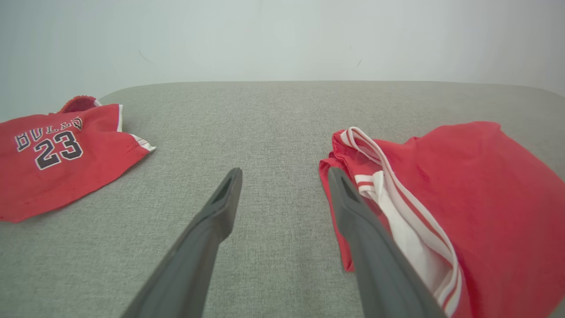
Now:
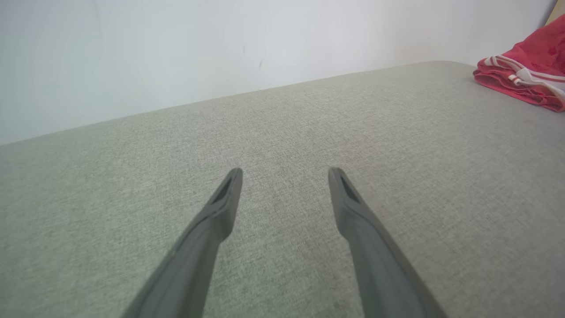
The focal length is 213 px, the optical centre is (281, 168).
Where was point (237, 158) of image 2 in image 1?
[348, 110]
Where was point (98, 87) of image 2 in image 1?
[245, 59]
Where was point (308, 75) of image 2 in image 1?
[400, 78]
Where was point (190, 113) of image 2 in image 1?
[314, 84]
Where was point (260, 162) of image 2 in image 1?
[362, 115]
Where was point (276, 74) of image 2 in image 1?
[372, 72]
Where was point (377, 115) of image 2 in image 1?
[450, 108]
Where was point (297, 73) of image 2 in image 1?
[391, 75]
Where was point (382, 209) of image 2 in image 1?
hidden
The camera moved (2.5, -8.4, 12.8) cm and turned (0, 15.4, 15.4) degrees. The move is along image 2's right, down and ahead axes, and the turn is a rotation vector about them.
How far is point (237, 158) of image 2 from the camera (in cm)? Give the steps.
In image 1: (348, 110)
Lens distortion: small
With the camera's turn undone = (348, 110) rotated by (0, -15.4, -15.4) degrees = (272, 104)
Disparity in y = 104 - 158 = -54 px
Pixels from centre = 104 - 168 = -64 px
Depth = (focal length * move down - pixels from centre * move ahead) / disparity = (213 * (-8.4) - (-64) * 12.8) / (-54) = (-1789.2 - (-819.2)) / (-54) = -970 / (-54) = 18.0 cm
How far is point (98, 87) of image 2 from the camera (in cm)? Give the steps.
In image 1: (245, 59)
Lens distortion: too large to triangulate
Depth: about 38.2 cm
